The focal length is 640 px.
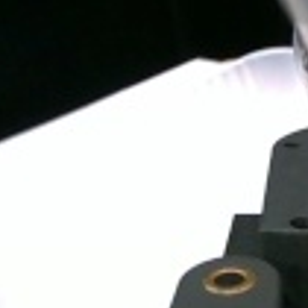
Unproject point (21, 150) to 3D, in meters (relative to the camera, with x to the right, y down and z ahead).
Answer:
(-0.118, -0.003, 0.652)

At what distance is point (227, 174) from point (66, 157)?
0.19 metres

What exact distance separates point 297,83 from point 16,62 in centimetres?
101.5

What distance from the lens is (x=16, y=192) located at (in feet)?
1.87

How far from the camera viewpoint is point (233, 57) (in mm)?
1675

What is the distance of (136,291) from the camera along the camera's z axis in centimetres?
40.1

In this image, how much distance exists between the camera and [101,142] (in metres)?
0.63

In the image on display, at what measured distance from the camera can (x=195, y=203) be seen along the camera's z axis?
0.48 metres

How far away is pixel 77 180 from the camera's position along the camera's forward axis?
1.842 feet

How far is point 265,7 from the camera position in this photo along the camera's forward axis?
1.69 meters

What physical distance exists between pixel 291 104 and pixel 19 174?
0.26 m

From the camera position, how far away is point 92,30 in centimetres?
147.4

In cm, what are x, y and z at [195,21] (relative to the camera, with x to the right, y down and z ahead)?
(10.6, -32.5, 159.8)

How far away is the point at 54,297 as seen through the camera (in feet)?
1.38

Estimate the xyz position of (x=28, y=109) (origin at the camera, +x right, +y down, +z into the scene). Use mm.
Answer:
(-248, -92, 1439)
